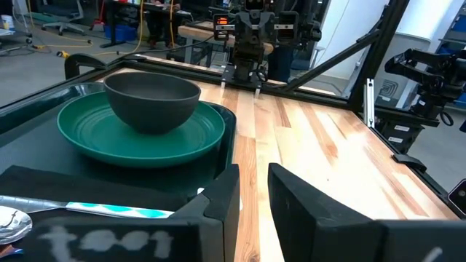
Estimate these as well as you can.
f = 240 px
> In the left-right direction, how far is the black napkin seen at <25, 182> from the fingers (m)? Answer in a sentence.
It comes to 0.252 meters to the left.
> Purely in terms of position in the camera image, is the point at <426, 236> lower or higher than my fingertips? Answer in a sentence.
In the camera image, the point at <426, 236> appears lower than the fingertips.
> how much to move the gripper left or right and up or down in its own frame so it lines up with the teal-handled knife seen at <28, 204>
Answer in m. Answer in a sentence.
To line the gripper up with the teal-handled knife seen at <28, 204> in its own frame, it should move 0.219 meters to the left and 0.093 meters down.
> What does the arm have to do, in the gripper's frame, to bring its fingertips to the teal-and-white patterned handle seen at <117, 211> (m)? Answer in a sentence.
It's 0.137 meters to the left, 0.109 meters down and 0.111 meters forward.
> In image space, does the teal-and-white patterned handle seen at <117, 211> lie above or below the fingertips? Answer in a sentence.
The teal-and-white patterned handle seen at <117, 211> appears below the fingertips in the photo.
